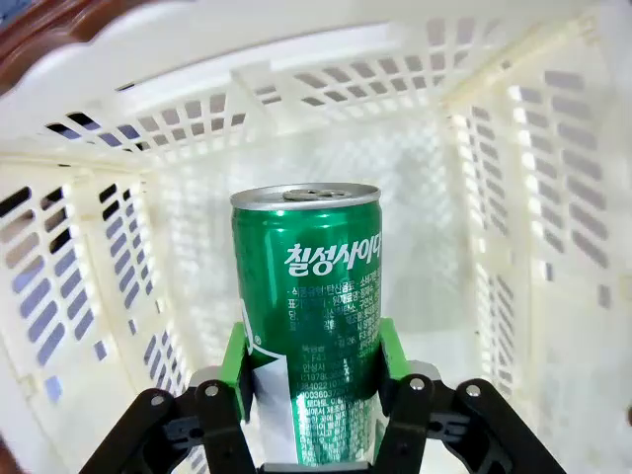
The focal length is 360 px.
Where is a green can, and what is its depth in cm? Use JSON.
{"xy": [308, 286], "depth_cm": 10.4}
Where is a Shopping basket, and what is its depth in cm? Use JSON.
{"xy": [118, 148], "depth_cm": 17.0}
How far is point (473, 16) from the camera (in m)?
0.087
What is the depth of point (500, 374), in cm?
22.1
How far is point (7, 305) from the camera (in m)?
0.105
